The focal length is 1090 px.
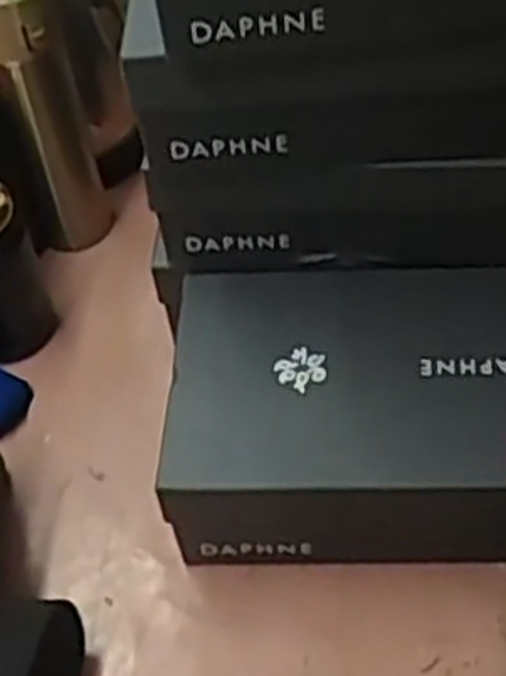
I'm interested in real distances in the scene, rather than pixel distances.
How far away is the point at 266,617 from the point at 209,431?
5.18 inches

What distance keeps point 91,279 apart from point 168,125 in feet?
0.875

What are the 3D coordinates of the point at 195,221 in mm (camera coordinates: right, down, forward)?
(-38, -79, 734)

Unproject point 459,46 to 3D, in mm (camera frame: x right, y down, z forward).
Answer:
(118, -166, 617)

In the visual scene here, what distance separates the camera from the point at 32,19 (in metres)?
0.783

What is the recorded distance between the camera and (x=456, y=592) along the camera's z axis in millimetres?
701

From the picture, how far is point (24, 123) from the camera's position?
844 millimetres

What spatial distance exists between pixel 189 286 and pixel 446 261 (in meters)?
0.181

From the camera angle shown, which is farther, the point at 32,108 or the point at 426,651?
the point at 32,108

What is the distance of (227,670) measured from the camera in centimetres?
67.8

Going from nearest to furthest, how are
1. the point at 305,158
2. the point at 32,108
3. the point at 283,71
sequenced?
the point at 283,71
the point at 305,158
the point at 32,108

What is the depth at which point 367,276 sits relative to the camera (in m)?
0.751

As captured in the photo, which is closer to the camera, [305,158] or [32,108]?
[305,158]

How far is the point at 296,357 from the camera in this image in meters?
0.709

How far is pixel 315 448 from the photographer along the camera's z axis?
0.664 m

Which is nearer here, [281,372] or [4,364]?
[281,372]

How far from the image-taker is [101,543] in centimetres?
75.6

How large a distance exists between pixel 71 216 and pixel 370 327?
0.325 meters

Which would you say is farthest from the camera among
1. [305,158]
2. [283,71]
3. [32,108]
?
[32,108]

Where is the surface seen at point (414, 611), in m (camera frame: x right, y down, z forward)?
(0.104, 0.175, 0.695)

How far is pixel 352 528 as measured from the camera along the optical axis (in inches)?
27.01

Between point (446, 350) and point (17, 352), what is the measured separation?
34.5 centimetres

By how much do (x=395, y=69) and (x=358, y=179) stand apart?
9.0 centimetres
